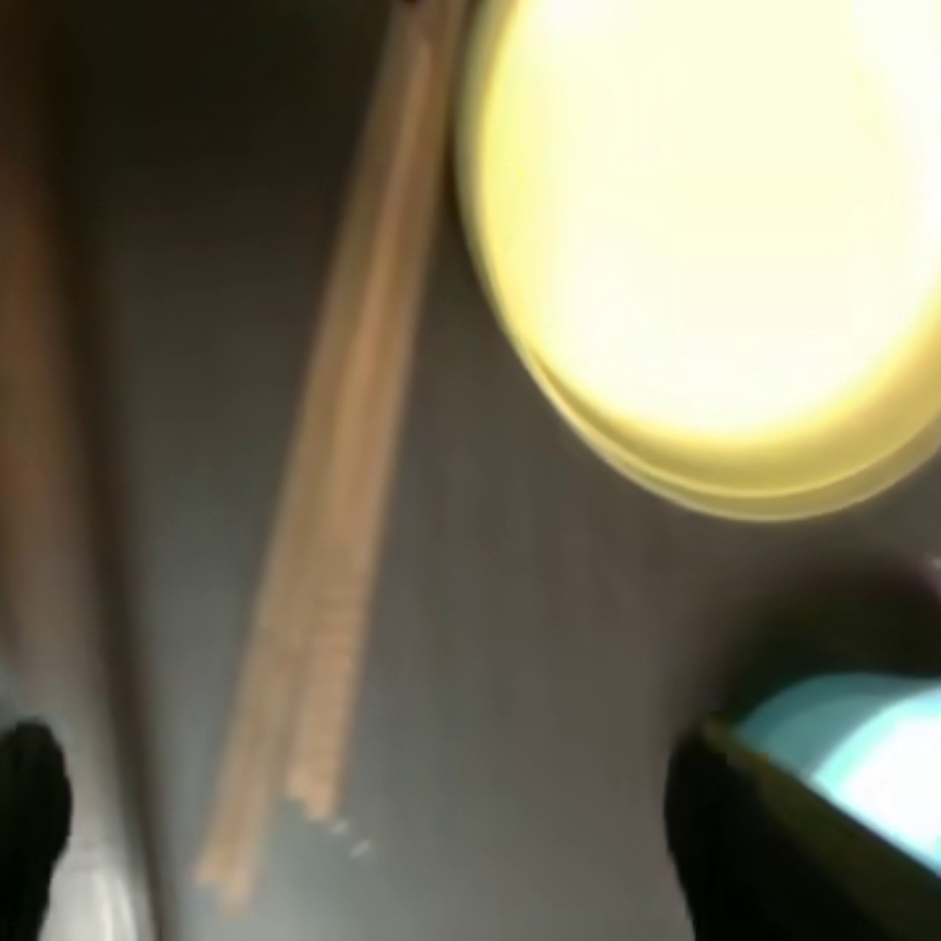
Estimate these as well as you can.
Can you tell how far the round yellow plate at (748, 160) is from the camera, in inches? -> The camera is 10.1 inches from the round yellow plate.
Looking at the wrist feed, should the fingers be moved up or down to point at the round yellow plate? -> Head up to aim at the round yellow plate.
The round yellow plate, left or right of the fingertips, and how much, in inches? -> Estimate: 4.7 inches right.
